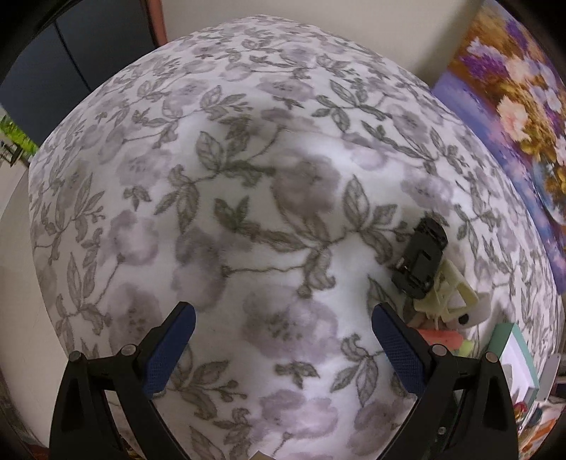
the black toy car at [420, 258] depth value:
14.4cm
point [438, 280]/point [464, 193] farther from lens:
Point [464, 193]
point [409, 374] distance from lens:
6.5cm
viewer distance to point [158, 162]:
18.2cm
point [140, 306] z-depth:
14.5cm
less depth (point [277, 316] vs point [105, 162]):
Point [277, 316]
